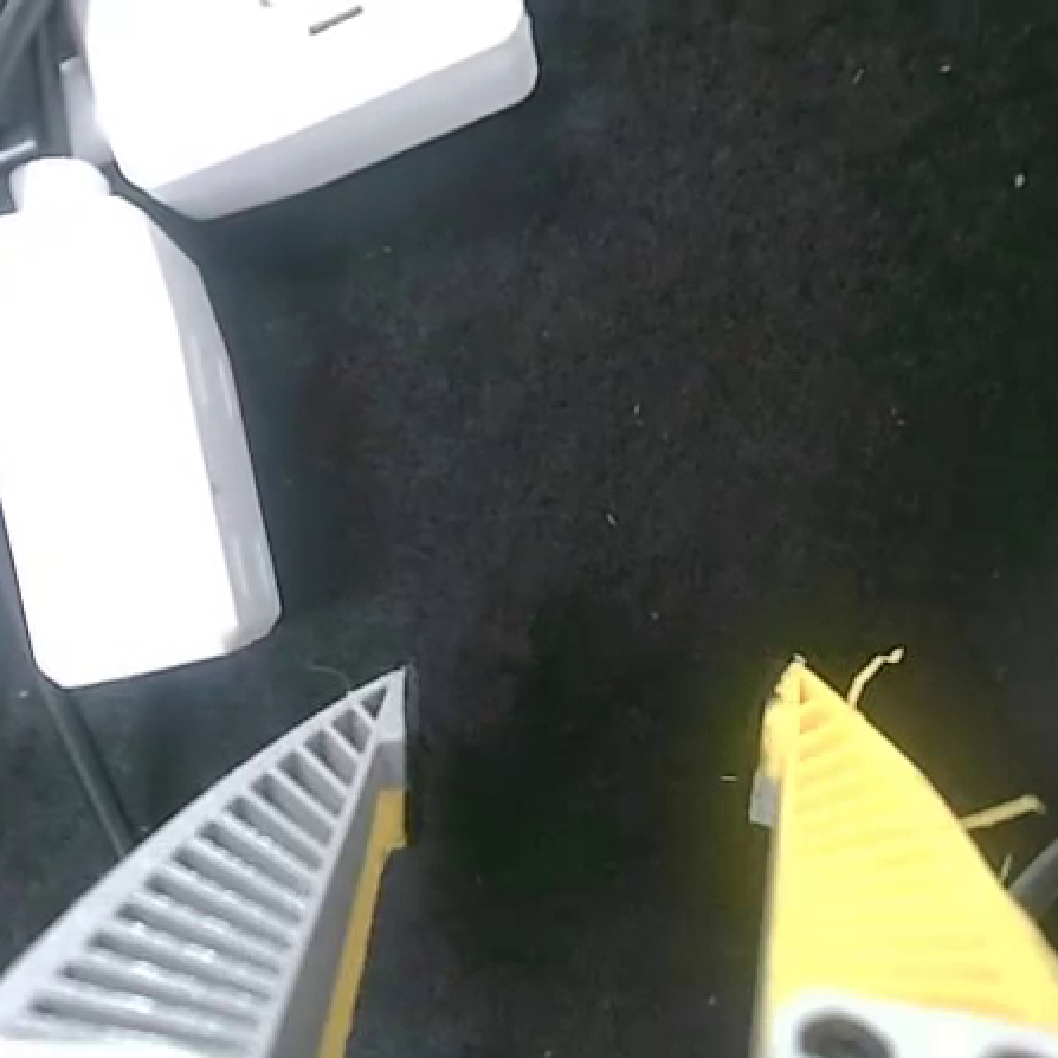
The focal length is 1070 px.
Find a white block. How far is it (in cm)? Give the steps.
Pixel: (306, 98)
Opposite edges: (95, 110), (502, 110)
Apparent size = 502 - 95 = 407 px
Actual size ~ 4.6 cm
Distance from the camera = focal length * actual size / apparent size = 1070 * 4.6 / 407 = 12.1 cm
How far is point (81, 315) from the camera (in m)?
0.111
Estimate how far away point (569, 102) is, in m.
0.141
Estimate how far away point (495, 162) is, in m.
0.140
